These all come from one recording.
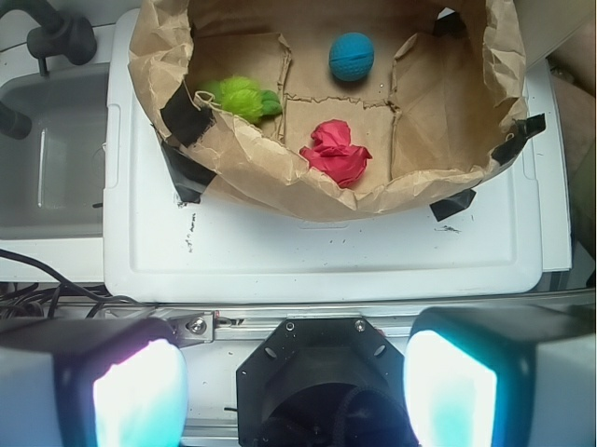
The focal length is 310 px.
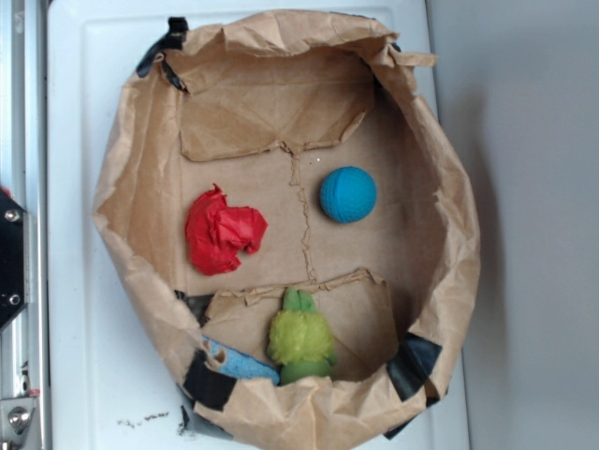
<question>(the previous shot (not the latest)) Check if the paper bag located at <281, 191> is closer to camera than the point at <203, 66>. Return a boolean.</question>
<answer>True</answer>
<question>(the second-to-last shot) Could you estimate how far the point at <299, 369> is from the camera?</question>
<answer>Approximately 8.9 inches.</answer>
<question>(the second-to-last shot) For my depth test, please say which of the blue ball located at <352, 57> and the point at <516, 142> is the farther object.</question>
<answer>The blue ball located at <352, 57>.</answer>
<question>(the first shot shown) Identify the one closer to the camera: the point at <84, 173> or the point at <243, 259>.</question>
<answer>The point at <243, 259>.</answer>
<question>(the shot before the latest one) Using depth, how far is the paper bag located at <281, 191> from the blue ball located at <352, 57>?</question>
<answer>Approximately 6.5 inches.</answer>
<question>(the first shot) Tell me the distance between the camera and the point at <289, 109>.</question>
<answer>Approximately 11.4 inches.</answer>
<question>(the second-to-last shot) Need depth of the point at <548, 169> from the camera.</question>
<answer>Approximately 11.3 inches.</answer>
